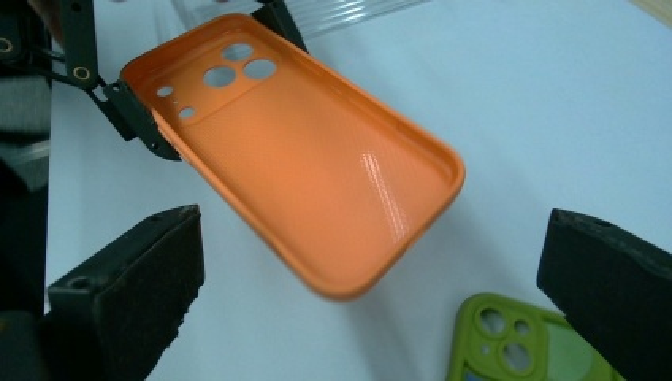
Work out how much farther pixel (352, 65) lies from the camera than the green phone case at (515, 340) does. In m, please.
0.123m
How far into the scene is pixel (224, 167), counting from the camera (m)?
0.144m
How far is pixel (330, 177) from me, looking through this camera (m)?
0.140m
